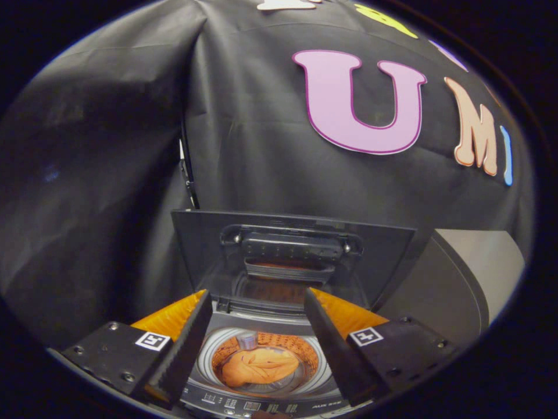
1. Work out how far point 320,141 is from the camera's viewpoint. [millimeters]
I'd estimate 404 millimeters.
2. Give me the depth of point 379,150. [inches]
Depth: 14.9 inches.
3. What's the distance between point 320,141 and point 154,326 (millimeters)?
It comes to 450 millimeters.
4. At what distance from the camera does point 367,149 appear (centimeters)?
Point 367,149 sits about 38.6 centimeters away.
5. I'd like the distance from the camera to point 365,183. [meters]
Close to 0.427 meters.
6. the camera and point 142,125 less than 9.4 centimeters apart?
No
